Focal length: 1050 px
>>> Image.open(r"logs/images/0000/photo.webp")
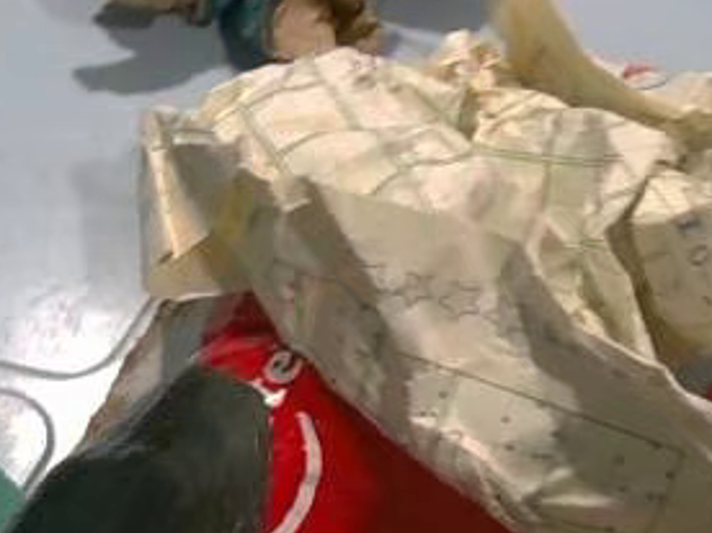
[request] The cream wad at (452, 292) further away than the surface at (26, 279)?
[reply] no
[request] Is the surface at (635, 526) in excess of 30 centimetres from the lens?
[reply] no
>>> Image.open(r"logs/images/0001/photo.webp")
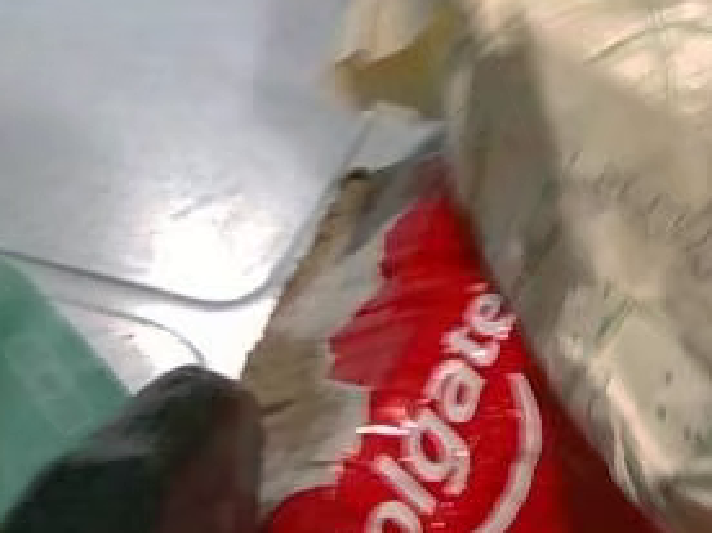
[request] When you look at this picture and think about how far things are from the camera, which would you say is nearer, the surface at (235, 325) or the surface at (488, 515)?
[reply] the surface at (488, 515)
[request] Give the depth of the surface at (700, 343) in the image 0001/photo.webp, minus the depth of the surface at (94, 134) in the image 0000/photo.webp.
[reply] -12.3 centimetres
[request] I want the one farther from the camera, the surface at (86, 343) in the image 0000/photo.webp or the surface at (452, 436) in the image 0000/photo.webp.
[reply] the surface at (86, 343) in the image 0000/photo.webp
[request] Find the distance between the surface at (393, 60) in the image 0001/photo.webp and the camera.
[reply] 12.5 centimetres
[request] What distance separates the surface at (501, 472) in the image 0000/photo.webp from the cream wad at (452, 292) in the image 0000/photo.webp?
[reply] 2.5 centimetres
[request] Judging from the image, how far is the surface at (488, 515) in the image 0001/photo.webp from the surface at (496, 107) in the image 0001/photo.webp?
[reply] 4.3 centimetres
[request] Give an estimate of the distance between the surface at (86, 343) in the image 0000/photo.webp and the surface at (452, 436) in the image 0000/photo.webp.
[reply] 8.1 centimetres
